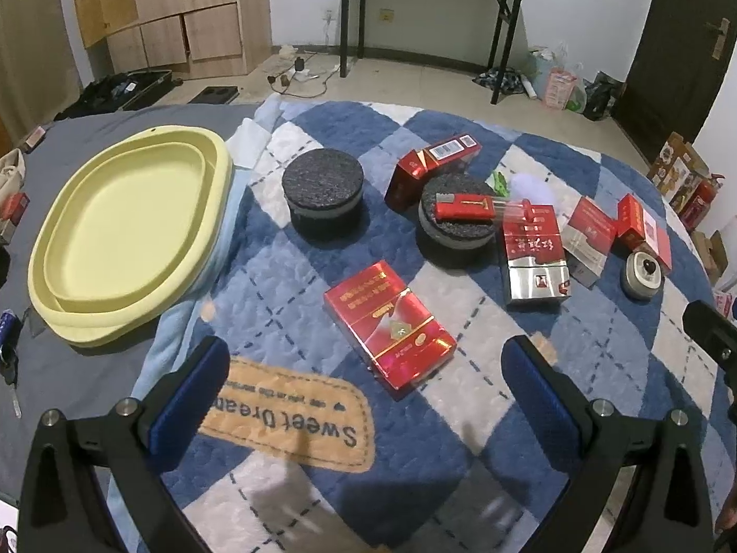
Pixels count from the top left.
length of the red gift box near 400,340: 0.084 m
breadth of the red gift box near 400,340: 0.052 m
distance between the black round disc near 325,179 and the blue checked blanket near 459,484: 0.249 m
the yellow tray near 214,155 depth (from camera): 0.311 m
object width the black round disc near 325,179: 0.067 m
